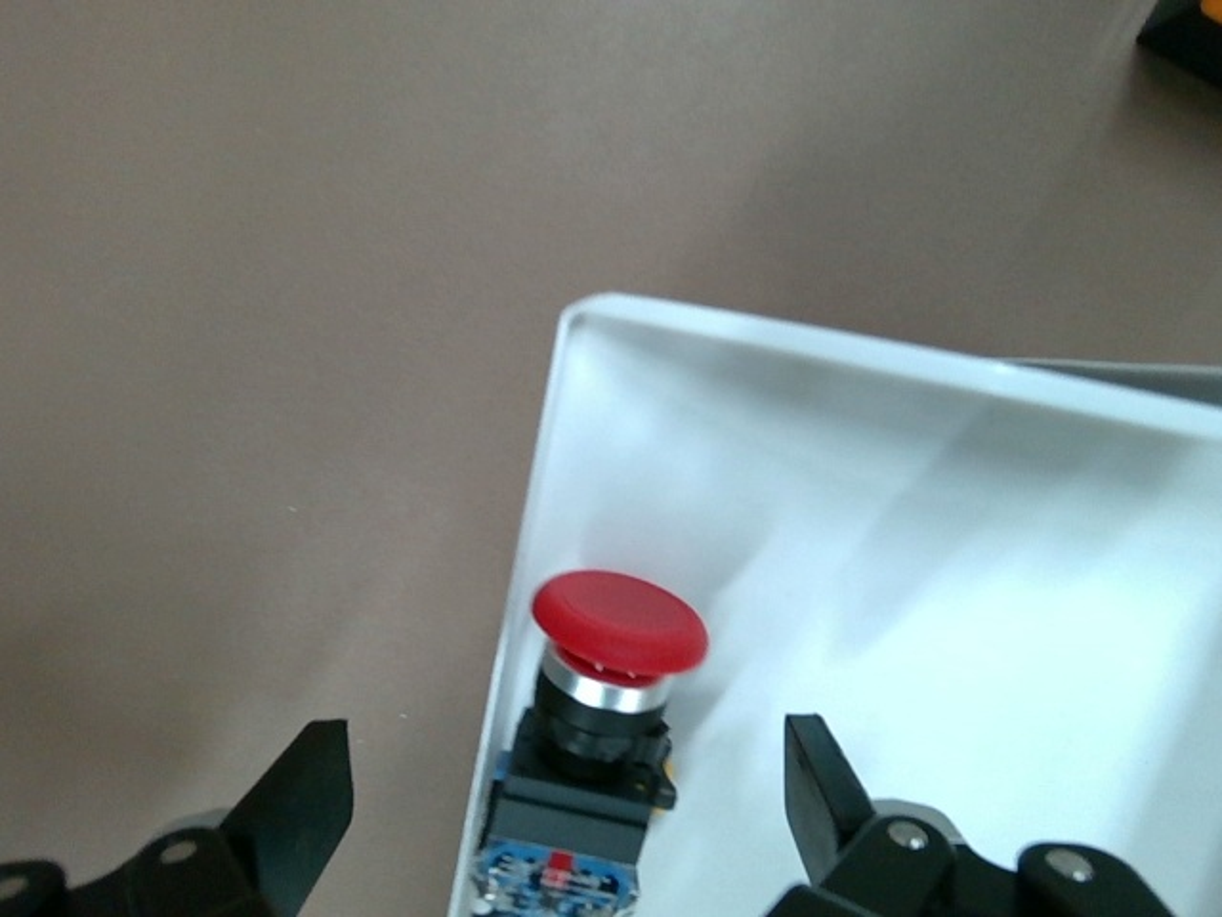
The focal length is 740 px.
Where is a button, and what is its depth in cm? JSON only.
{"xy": [619, 631], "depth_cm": 15.2}
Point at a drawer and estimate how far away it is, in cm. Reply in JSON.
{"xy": [917, 575], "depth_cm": 17.1}
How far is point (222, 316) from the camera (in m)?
0.308
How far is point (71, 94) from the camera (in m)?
0.291
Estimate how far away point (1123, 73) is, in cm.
28.9
